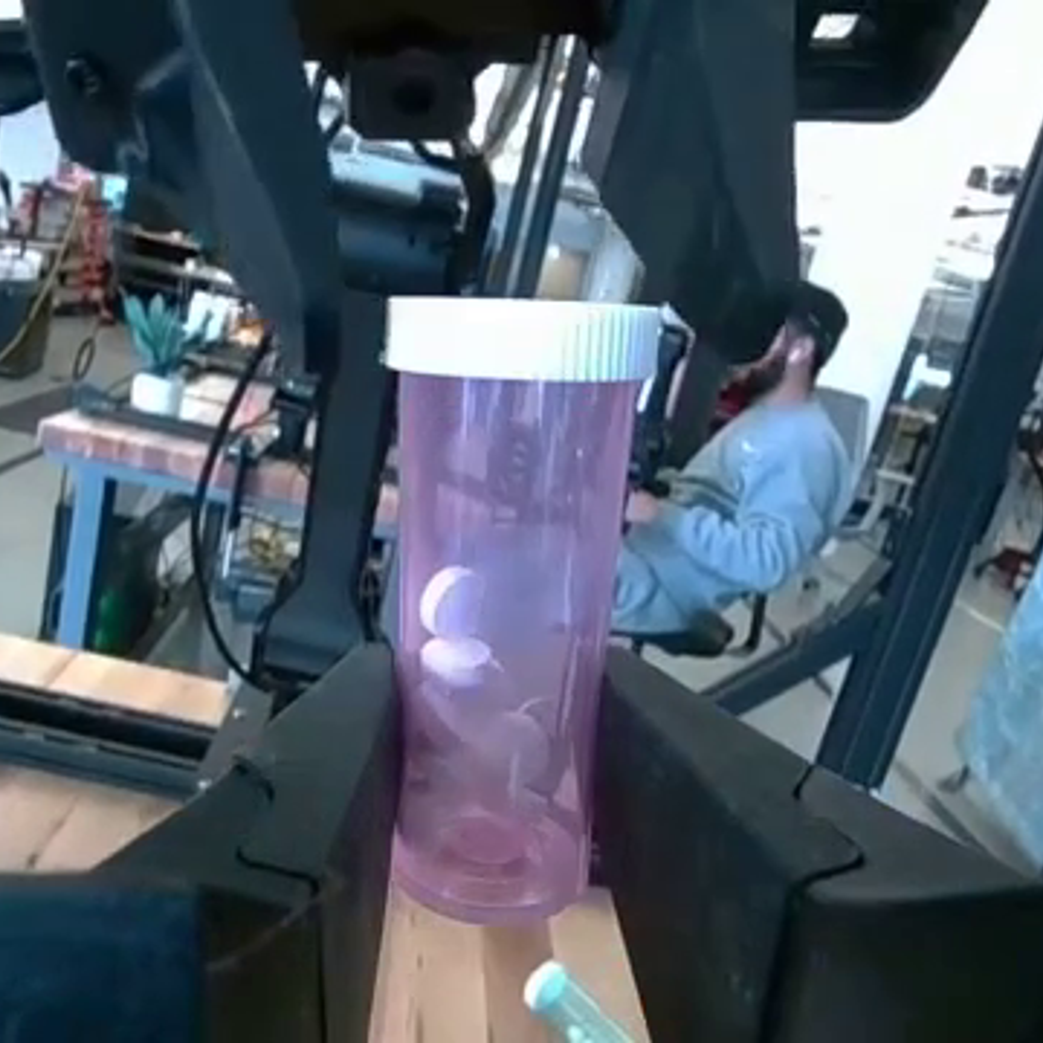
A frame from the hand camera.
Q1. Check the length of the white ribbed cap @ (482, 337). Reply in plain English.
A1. In the real world, the longest dimension of the white ribbed cap @ (482, 337) is about 2.6 centimetres.

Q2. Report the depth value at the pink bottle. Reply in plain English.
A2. Along the camera's viewing axis, the pink bottle is 8.7 centimetres out.

